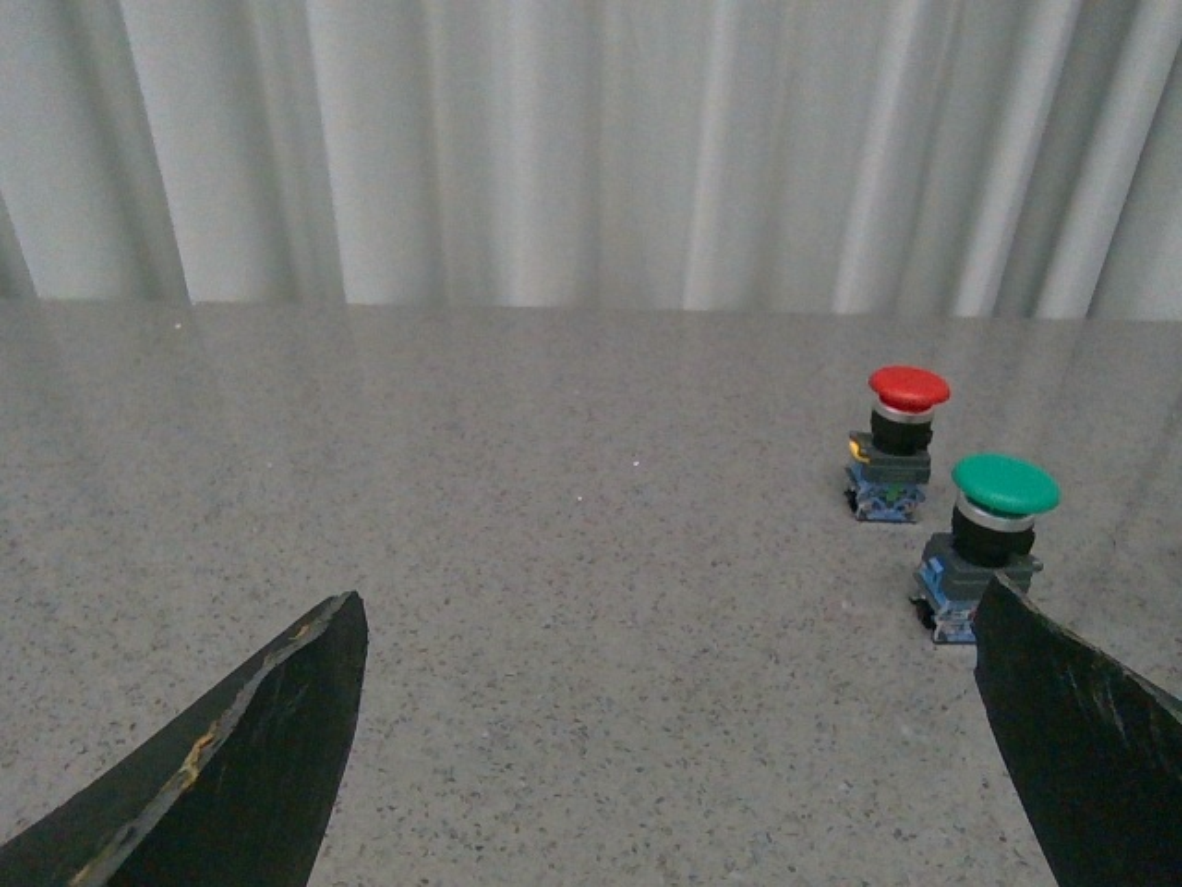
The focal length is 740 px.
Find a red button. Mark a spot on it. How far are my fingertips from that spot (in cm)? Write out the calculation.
Where the fingertips would meet: at (655, 610), depth ≈ 10.2 cm
Red button: at (909, 388), depth ≈ 35.3 cm
Ahead = object depth - fingertip depth = 35.3 - 10.2 = 25.1 cm
Right of the fingertips ≈ 14.4 cm
Down from the fingertips ≈ -5.3 cm
Straight-line distance = √(ahead² + right² + down²) = √(25.1² + 14.4² + (-5.3)²) = 29.4 cm
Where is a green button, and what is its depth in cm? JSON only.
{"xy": [1003, 485], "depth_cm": 27.9}
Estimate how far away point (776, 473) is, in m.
0.428
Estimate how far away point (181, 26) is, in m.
0.579
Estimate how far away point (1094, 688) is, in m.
0.078
